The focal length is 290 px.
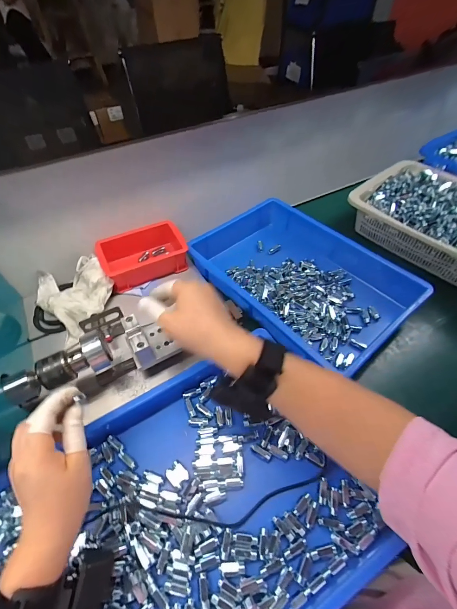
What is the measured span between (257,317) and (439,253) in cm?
35.1

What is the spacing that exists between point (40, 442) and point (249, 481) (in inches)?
9.36

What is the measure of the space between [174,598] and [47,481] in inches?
7.10

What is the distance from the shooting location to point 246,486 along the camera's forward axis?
0.36 m

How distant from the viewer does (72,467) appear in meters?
0.28

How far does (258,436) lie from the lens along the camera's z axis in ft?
1.27

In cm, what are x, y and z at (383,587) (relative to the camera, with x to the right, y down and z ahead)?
(20.4, 37.3, 38.3)

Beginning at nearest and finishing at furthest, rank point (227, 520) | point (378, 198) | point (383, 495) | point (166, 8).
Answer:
point (383, 495) → point (227, 520) → point (378, 198) → point (166, 8)

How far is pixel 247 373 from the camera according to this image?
29.7 cm

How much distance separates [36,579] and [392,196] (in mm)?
763

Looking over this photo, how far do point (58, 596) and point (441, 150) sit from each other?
3.231ft

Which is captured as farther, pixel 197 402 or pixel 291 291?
pixel 291 291

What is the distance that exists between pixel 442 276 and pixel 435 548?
46.7 centimetres

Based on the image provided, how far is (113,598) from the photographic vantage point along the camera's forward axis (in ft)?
0.97

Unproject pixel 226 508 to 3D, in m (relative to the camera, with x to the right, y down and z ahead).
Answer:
(-0.002, 0.240, 0.343)

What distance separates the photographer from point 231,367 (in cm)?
30.1

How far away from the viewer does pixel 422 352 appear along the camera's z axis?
18.94 inches

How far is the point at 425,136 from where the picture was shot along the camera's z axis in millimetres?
686

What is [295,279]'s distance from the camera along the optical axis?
559mm

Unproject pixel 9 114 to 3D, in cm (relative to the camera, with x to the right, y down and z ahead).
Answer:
(-116.8, -101.3, 155.7)

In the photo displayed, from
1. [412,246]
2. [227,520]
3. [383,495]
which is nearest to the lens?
[383,495]

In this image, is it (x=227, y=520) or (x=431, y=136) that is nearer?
(x=227, y=520)

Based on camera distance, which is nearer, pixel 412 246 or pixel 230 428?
pixel 230 428
